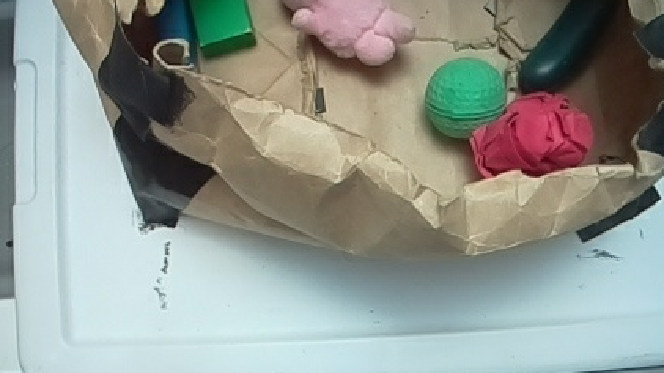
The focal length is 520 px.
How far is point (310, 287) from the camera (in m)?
0.283
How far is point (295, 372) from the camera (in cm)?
28.0
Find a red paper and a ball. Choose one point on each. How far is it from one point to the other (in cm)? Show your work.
Red paper: pixel (532, 134), depth ≈ 25.2 cm
Ball: pixel (466, 96), depth ≈ 26.1 cm
Offset across the image ≈ 3.7 cm
Depth offset = 26.1 − 25.2 = 0.9 cm
Distance = √(offset across the image² + depth offset²) = √(3.7² + 0.9²) = 3.8 cm
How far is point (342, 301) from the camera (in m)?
0.282
